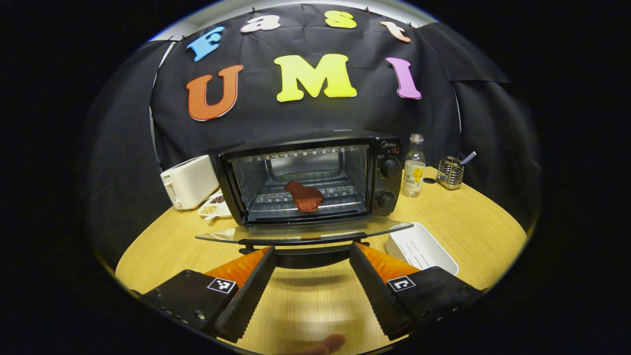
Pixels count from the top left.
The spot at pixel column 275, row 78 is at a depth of 20.6 inches.
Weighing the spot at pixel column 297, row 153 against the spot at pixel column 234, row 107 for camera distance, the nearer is the spot at pixel column 297, row 153.
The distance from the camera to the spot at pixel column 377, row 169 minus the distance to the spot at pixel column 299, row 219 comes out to -2.0 inches.
